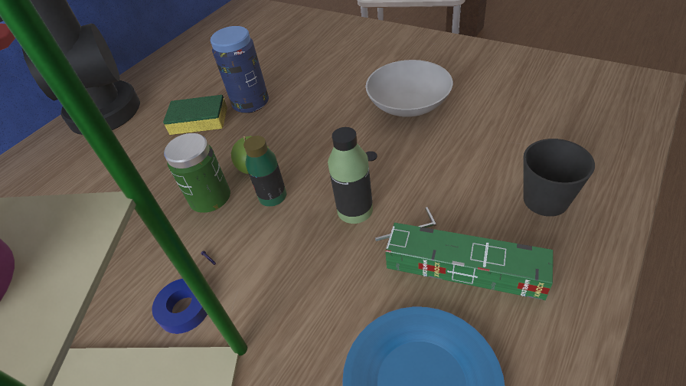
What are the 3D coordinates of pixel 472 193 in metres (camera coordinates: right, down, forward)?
(0.185, 0.001, 0.648)

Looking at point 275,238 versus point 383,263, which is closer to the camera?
point 383,263

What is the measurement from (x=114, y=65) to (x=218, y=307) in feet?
2.029

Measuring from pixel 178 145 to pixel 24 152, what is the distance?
1.384 ft

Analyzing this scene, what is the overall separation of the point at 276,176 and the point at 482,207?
0.292m

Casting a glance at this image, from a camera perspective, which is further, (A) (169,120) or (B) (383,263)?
(A) (169,120)

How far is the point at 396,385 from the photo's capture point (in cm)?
47.7

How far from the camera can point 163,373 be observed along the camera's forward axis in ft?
1.684

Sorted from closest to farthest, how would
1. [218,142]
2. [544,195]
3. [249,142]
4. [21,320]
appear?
1. [21,320]
2. [544,195]
3. [249,142]
4. [218,142]

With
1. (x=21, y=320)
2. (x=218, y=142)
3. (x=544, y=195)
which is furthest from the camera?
(x=218, y=142)

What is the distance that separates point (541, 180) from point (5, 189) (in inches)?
33.36

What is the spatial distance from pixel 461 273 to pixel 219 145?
1.538 ft

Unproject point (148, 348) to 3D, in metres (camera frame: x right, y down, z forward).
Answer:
(-0.229, 0.184, 0.536)

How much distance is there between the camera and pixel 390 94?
0.823 metres

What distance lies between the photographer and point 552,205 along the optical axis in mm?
584

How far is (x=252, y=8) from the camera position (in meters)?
1.146

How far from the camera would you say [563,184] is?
54.3cm

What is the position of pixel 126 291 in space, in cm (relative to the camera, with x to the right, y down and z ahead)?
(-28.7, 13.1, 60.3)

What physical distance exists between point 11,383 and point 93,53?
0.705 metres

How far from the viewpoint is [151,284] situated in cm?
60.6

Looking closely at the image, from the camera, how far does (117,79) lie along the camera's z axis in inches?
32.84

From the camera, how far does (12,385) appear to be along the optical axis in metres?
0.210
